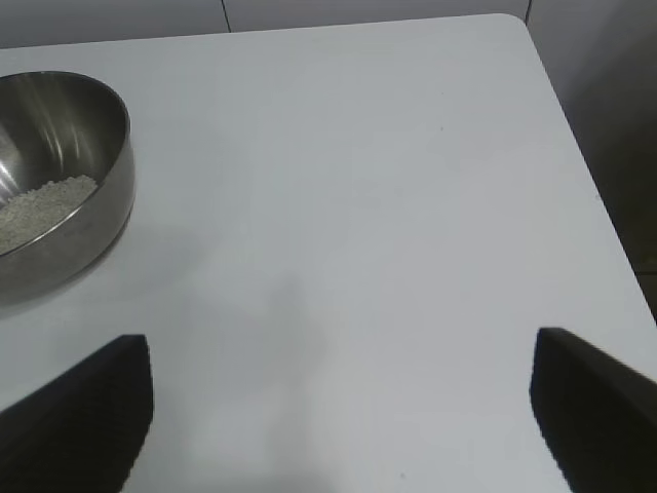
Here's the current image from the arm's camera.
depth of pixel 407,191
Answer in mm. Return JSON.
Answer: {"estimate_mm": 424}
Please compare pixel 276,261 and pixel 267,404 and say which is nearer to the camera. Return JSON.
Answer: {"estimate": "pixel 267,404"}
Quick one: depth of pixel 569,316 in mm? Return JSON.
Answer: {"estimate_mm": 346}
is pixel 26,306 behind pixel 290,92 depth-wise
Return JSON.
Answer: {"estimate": false}
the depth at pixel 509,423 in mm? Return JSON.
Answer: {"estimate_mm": 306}
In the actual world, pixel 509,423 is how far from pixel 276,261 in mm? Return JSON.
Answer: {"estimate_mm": 188}
